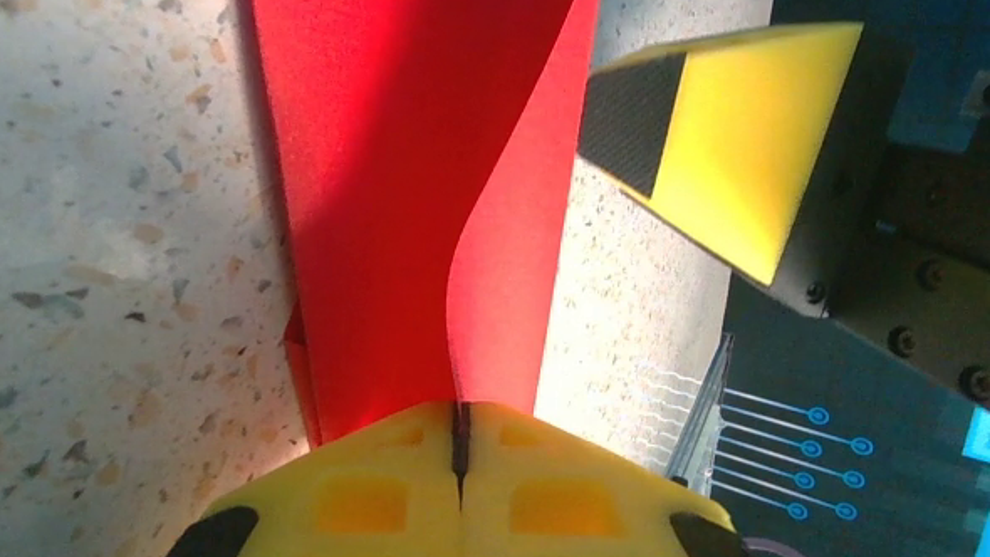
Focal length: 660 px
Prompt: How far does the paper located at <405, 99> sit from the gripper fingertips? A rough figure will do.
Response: 5 cm

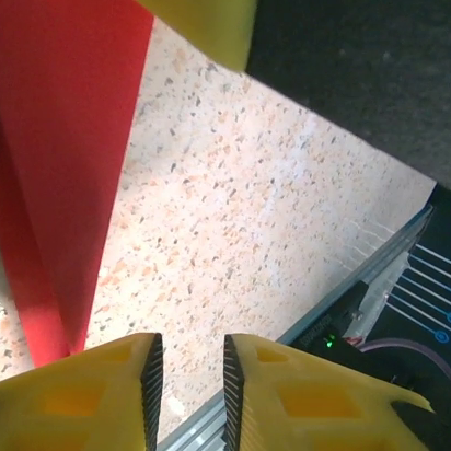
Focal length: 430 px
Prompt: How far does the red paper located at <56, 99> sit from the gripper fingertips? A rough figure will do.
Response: 6 cm

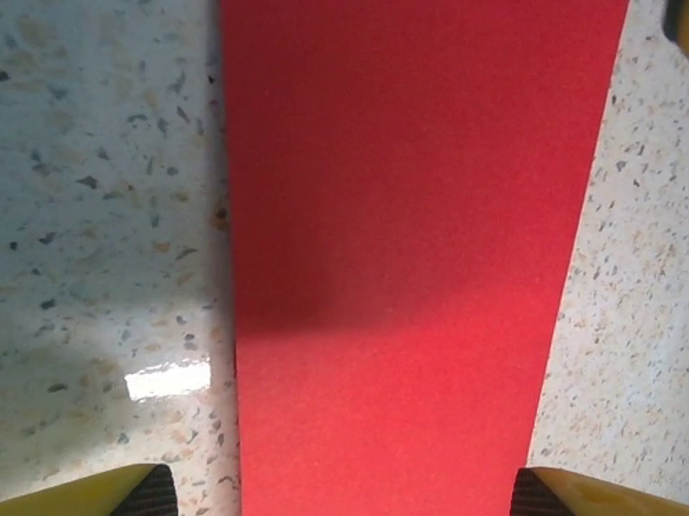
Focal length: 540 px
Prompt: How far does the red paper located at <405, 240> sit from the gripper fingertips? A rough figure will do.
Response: 6 cm

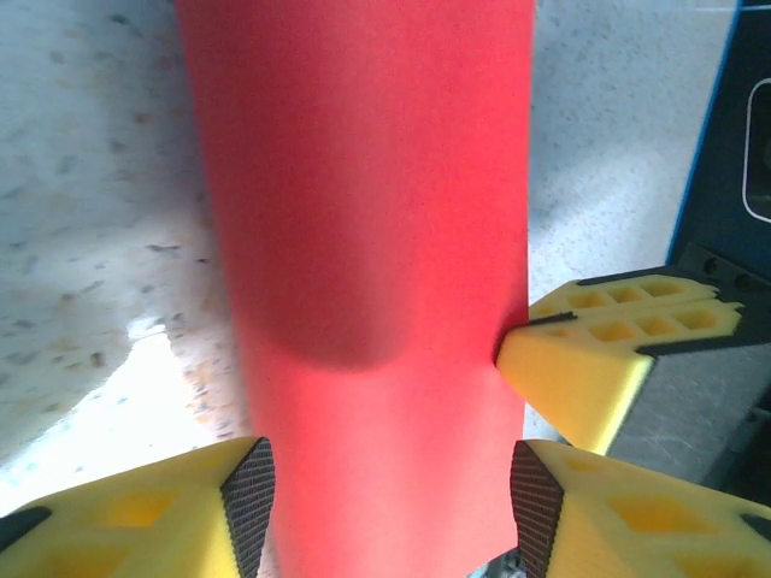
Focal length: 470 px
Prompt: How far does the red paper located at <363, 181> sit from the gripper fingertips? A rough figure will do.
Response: 6 cm

